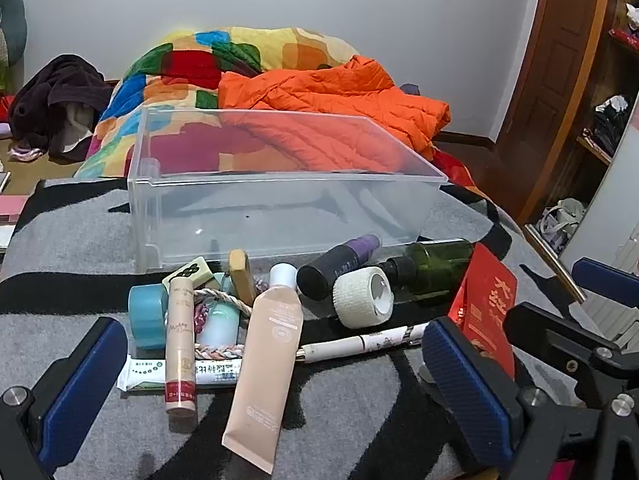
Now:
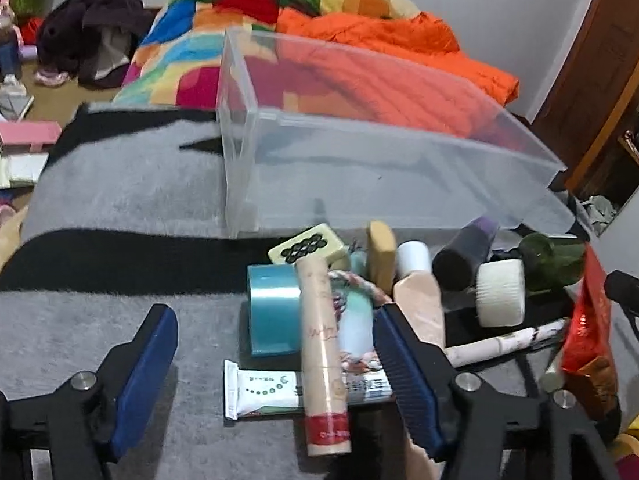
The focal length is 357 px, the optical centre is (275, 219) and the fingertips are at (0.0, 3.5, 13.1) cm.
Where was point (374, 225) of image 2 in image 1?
[233, 252]
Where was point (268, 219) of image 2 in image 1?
[169, 259]
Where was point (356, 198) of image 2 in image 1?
[250, 235]
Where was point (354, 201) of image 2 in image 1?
[249, 238]
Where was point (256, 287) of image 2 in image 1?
[134, 301]
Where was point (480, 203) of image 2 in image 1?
[376, 224]
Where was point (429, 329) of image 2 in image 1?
[282, 329]
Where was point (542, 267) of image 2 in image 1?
[422, 271]
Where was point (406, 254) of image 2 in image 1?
[274, 273]
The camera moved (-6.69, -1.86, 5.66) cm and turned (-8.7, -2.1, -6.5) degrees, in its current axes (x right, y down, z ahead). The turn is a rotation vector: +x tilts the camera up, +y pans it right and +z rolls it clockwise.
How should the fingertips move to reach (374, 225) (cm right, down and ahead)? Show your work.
Match in image 1: (233, 252)
Lens distortion: small
Without the rotation = (233, 252) rotated by (8.7, 2.1, 6.5) degrees = (246, 194)
Parallax in x = 246 - 374 = -128 px
Pixels from centre = 246 - 275 = -29 px
Depth = (focal length × move right - pixels from centre × move ahead) / parallax = (357 × (-6.69) - (-29) × 5.66) / (-128) = (-2388.33 - (-164.14)) / (-128) = -2224.19 / (-128) = 17.4 cm
Right of the camera = (x - centre x) × depth / focal length = (374 - 275) × 17.4 / 357 = 4.8 cm
Down from the camera = (y - centre y) × depth / focal length = (225 - 219) × 17.4 / 357 = 0.3 cm
From the fingertips = (right, down, depth) - fingertips = (4.8, 0.3, 17.4) - (0.0, 3.5, 13.1) = (4.8, -3.2, 4.3) cm
Is that point where the fingertips would close? no
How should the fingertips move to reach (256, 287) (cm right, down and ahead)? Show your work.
Match in image 1: (134, 301)
Lens distortion: too large to triangulate
Estimated depth ≈ 13.0 cm
Right of the camera = (x - centre x) × depth / focal length = (256 - 275) × 13.0 / 357 = -0.7 cm
Down from the camera = (y - centre y) × depth / focal length = (287 - 219) × 13.0 / 357 = 2.5 cm
From the fingertips = (right, down, depth) - fingertips = (-0.7, 2.5, 13.0) - (0.0, 3.5, 13.1) = (-0.7, -1.0, -0.1) cm
Is that point where the fingertips would close? yes
